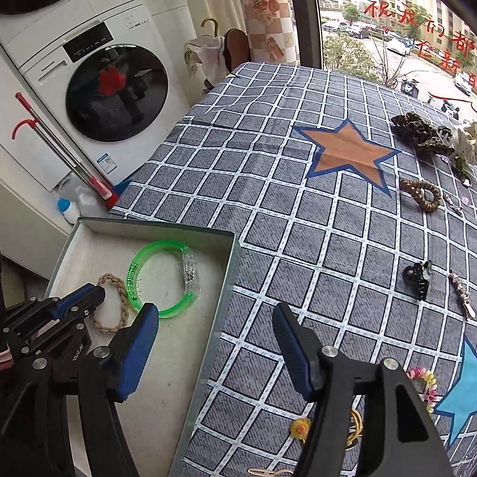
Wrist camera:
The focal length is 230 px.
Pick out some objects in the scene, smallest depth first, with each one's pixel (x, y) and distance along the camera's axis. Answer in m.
1. grey shallow box: [157, 420]; 0.159 m
2. green bracelet: [190, 275]; 0.200 m
3. brown braided bracelet: [120, 283]; 0.226 m
4. white bottle: [70, 211]; 0.895 m

